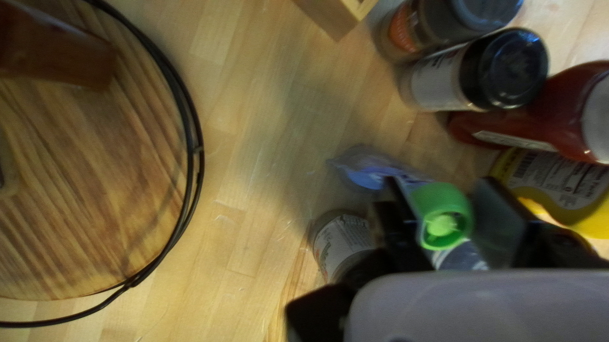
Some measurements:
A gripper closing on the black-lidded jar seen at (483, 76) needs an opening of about 4.2 centimeters.
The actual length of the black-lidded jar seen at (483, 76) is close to 10.1 centimeters.
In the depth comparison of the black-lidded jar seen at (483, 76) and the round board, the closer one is the black-lidded jar.
